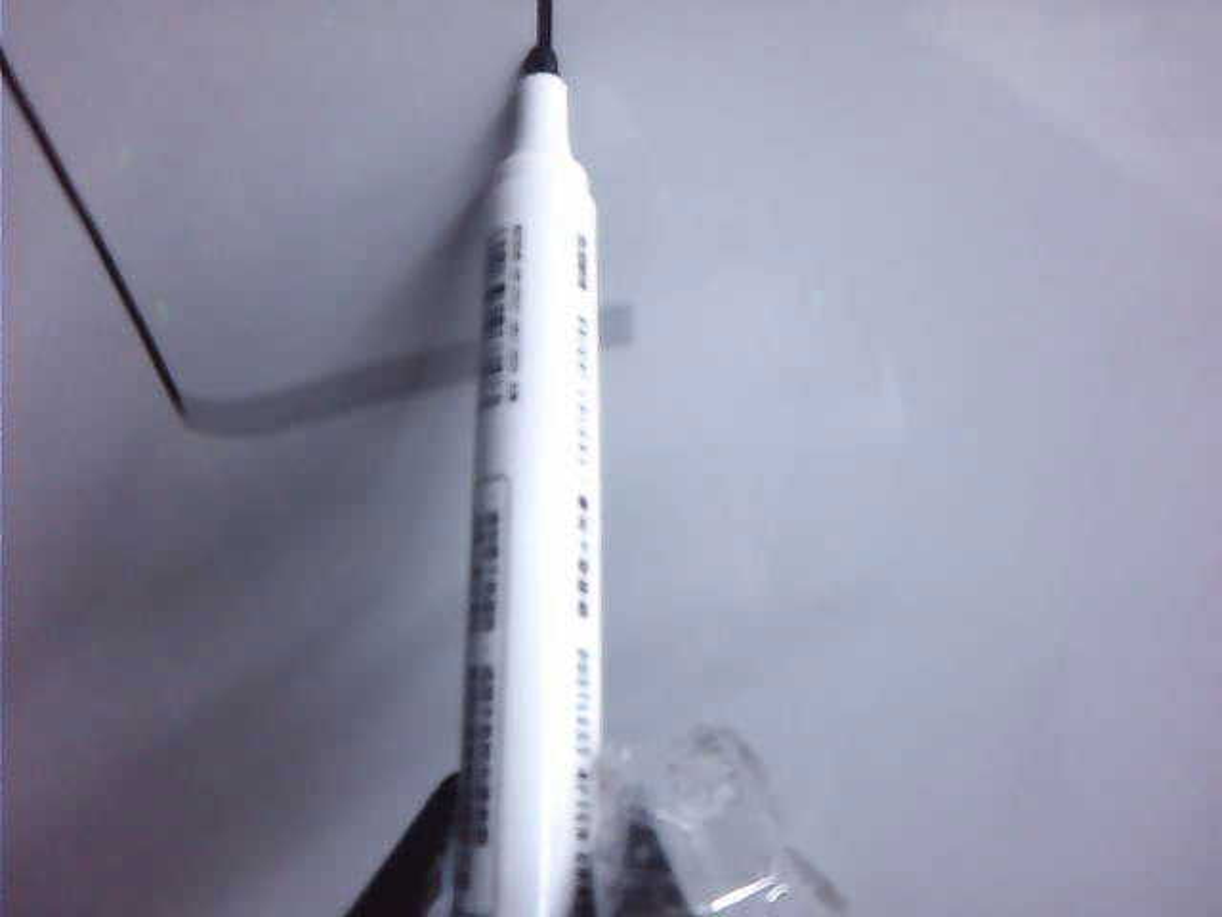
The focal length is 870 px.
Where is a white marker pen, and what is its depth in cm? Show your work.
Location: (533, 480)
Edge pixels: (475, 475), (599, 481)
Size in the image = √((599 − 475)² + (481 − 475)²) = 124 px
Real size ≈ 1.5 cm
Depth = focal length × real size / size in the image = 870 × 1.5 / 124 = 10.5 cm
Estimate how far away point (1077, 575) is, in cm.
17.9
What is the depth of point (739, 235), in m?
0.145
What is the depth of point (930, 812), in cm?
22.5
